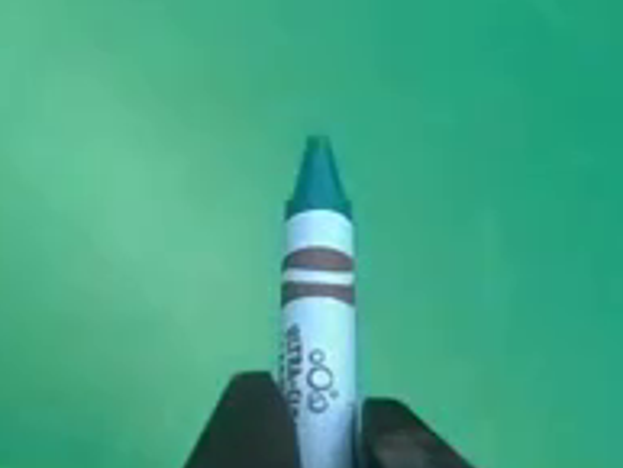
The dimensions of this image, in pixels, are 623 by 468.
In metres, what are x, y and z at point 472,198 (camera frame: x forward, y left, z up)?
(0.280, -0.041, 0.009)

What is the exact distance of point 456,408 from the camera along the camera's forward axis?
0.855ft

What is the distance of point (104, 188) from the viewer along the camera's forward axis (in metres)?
0.257

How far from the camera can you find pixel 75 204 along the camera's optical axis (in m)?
0.254

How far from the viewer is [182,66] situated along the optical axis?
0.894 feet

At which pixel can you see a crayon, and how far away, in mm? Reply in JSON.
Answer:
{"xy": [317, 298], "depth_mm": 106}

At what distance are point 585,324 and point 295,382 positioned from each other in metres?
0.189

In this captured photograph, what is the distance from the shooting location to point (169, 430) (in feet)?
0.795

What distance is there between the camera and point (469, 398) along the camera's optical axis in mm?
262

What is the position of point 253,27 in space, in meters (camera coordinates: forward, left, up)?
(0.281, 0.016, 0.055)

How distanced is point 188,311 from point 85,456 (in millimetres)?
43

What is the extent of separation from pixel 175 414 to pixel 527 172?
0.377 feet

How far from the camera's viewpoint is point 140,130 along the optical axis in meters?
0.264

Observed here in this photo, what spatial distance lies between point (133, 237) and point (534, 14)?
5.17 inches

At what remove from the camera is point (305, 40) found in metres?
0.283
